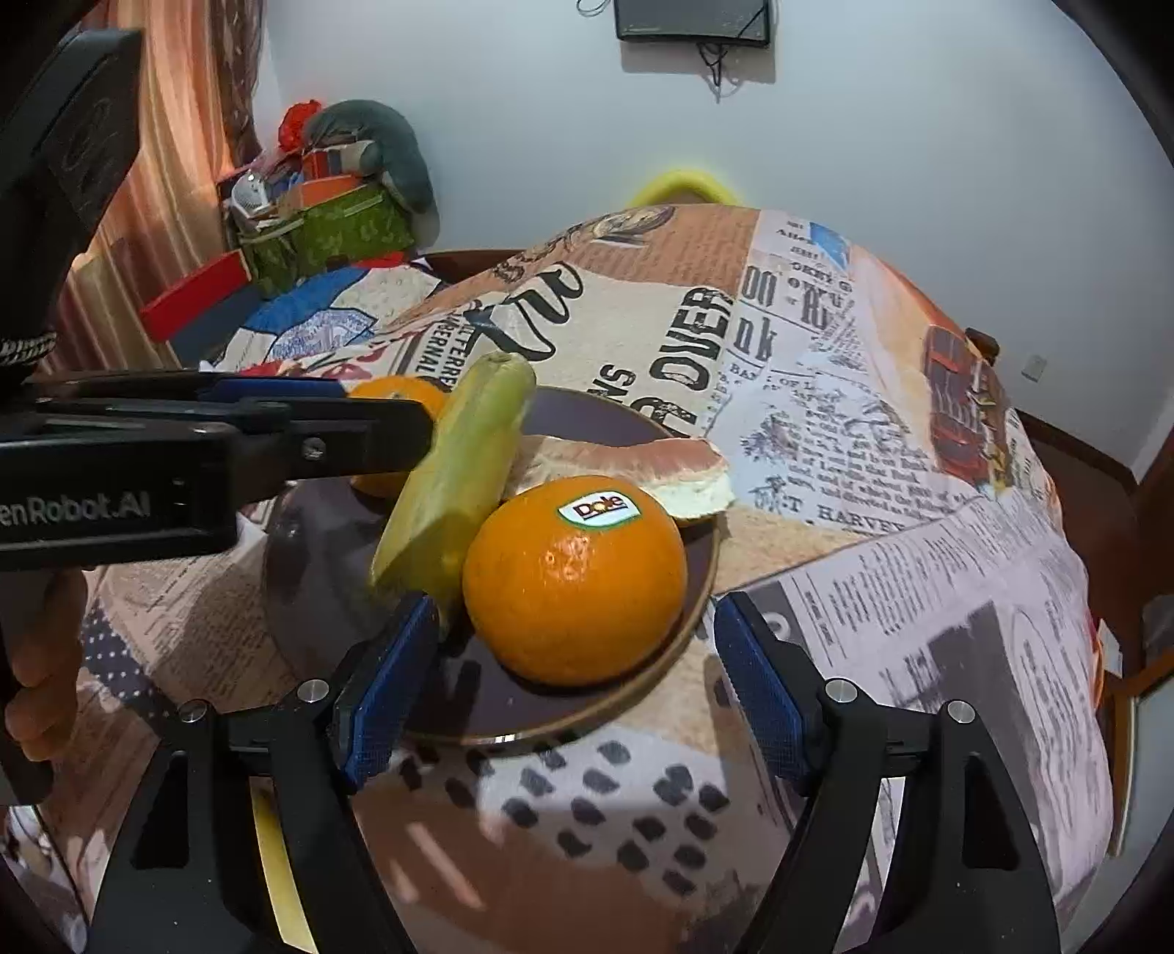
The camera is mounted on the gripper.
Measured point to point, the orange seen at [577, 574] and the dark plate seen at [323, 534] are 0.141 metres apart.
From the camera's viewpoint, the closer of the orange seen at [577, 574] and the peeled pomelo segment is the orange.
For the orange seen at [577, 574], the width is 0.064 metres.
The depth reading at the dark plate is 0.188 metres.
